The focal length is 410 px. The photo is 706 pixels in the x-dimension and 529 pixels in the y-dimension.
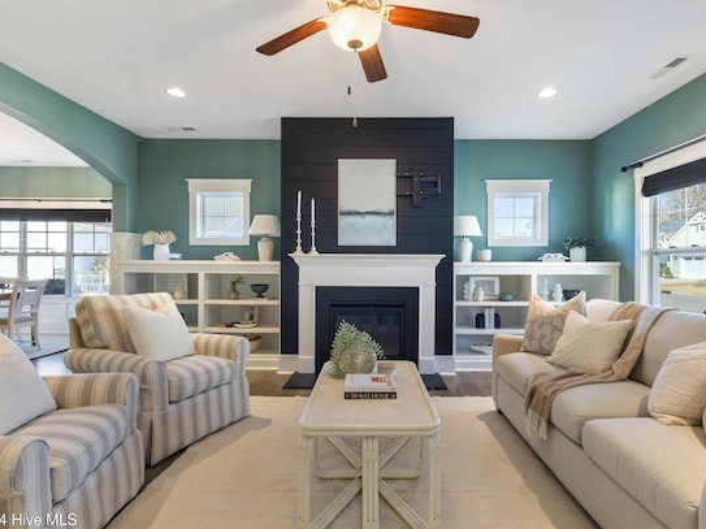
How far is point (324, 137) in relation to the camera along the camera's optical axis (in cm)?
431

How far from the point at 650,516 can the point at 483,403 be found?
6.63 ft

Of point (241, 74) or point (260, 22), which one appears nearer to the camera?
point (260, 22)

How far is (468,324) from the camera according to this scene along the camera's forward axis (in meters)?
4.79

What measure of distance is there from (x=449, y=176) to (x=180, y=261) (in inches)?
121

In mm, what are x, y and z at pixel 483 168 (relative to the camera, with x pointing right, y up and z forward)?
(1588, 1170, 4869)

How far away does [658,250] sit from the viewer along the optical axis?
381 centimetres

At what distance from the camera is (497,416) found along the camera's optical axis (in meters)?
3.04

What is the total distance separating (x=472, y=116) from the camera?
412cm

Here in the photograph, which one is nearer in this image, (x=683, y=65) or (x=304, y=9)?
(x=304, y=9)

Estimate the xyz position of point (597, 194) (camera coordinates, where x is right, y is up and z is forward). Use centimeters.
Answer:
(288, 83, 464)

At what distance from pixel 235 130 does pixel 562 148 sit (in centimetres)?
387

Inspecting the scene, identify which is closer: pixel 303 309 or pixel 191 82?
pixel 191 82

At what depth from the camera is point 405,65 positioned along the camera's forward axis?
311 centimetres

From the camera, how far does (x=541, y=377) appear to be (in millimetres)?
2372

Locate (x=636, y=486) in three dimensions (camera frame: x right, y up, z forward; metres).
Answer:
(1.01, -0.79, 1.39)

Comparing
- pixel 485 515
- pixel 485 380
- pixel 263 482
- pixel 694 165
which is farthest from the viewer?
pixel 485 380

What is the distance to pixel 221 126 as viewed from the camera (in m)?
4.61

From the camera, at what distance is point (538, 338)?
2941mm

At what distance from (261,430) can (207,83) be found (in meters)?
2.83

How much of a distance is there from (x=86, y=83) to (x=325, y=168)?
2.16 meters

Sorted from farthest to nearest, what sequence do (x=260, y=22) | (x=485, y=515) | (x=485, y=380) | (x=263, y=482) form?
(x=485, y=380) → (x=260, y=22) → (x=263, y=482) → (x=485, y=515)

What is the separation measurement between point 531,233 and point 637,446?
146 inches
